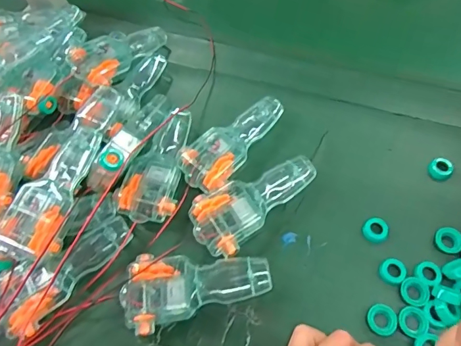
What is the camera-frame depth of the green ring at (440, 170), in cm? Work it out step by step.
Edges: (427, 169), (453, 169)
Actual size across the line of sight ≈ 2.6 cm
Size in pixels = 453 − 427 = 26 px
Focal length ≈ 400 px
Distance = focal length × actual size ÷ size in pixels = 400 × 2.6 ÷ 26 = 40.0 cm
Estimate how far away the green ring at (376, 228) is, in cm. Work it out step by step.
Edges: (361, 230), (389, 230)
Actual size across the line of sight ≈ 2.5 cm
Size in pixels = 389 − 361 = 28 px
Distance = focal length × actual size ÷ size in pixels = 400 × 2.5 ÷ 28 = 35.7 cm
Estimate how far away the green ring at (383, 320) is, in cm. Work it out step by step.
Edges: (382, 303), (382, 336)
Actual size across the line of sight ≈ 2.7 cm
Size in pixels = 336 − 303 = 33 px
Distance = focal length × actual size ÷ size in pixels = 400 × 2.7 ÷ 33 = 32.7 cm
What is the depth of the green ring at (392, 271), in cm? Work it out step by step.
Edges: (378, 271), (406, 271)
Actual size across the line of sight ≈ 2.4 cm
Size in pixels = 406 − 378 = 28 px
Distance = focal length × actual size ÷ size in pixels = 400 × 2.4 ÷ 28 = 34.3 cm
